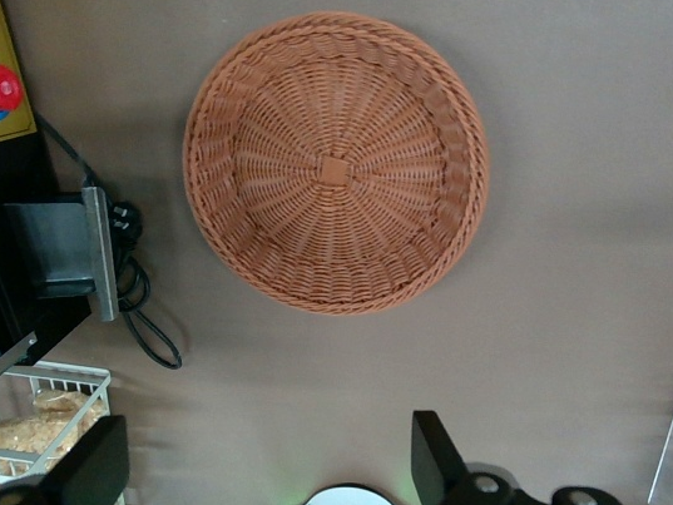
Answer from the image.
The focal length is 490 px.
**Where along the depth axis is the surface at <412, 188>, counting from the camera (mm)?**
498 millimeters

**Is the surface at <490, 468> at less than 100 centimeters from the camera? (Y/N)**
Y

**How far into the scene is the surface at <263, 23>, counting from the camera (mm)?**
464 millimeters

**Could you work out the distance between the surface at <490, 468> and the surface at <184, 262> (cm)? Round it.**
49 centimeters

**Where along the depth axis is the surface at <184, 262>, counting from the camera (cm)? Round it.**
58 centimeters

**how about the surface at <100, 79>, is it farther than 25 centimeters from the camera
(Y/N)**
Y

